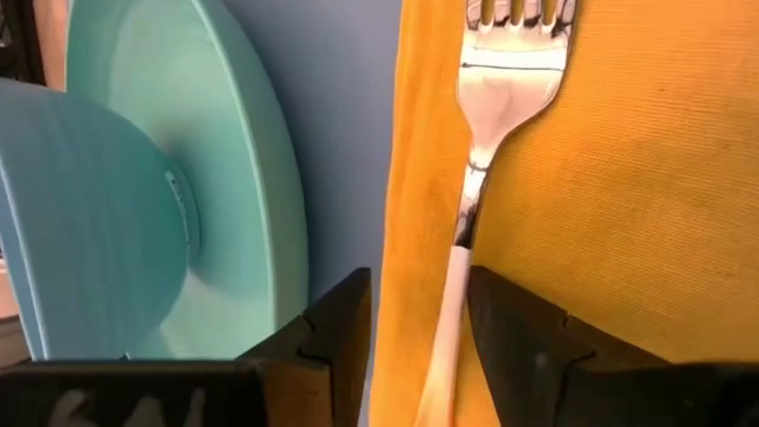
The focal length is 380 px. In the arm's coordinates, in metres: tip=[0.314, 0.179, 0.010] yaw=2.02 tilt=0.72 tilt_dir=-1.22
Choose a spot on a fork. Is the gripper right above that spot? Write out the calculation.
Fork: at (504, 82)
Spot straight below the gripper: (433, 271)
Gap right in the image ≈ 0.016 m
Gap up in the image ≈ 0.053 m
Image right, in the arm's axes = (cos(yaw), sin(yaw)) = (cos(2.02), sin(2.02)) = (-0.434, 0.901)
Image up, in the arm's axes = (-sin(yaw), cos(yaw)) = (-0.901, -0.434)
Move = gap right × image right + gap up × image up = 0.016 × (-0.434, 0.901) + 0.053 × (-0.901, -0.434) = (-0.055, -0.009) m
New position = tip + move = (0.314, 0.179) + (-0.055, -0.009) = (0.259, 0.170) m
Distance to move = √((-0.055)² + (-0.009)²) = 0.056 m
Lined up (within 0.02 m)? 0.056 ≥ 0.02, so no
